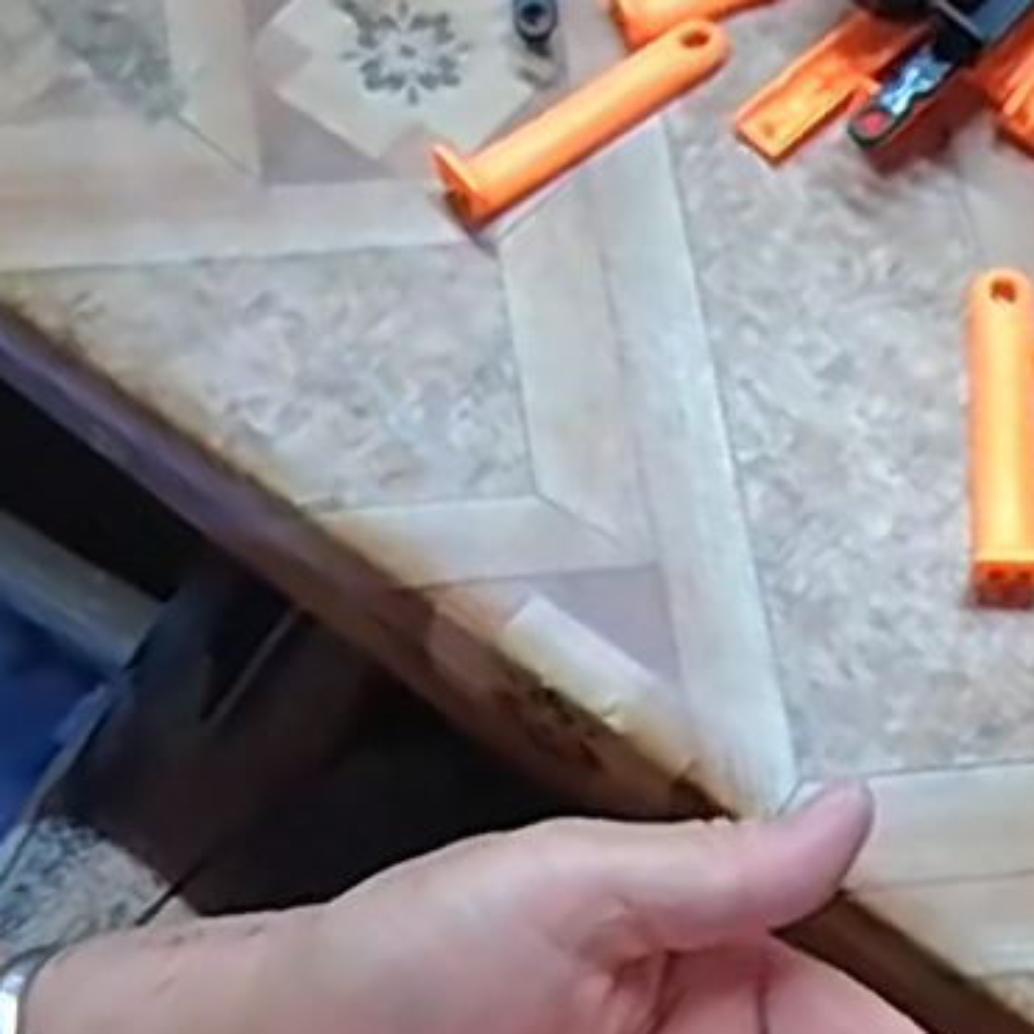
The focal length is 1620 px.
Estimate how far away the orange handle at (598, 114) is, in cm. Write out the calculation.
Edges: (441, 192), (728, 49)
Actual span ≈ 7.5 cm
Span in the image = √((728 − 441)² + (192 − 49)²) = 321 px
Distance = focal length × actual span / span in the image = 1620 × 7.5 / 321 = 37.9 cm
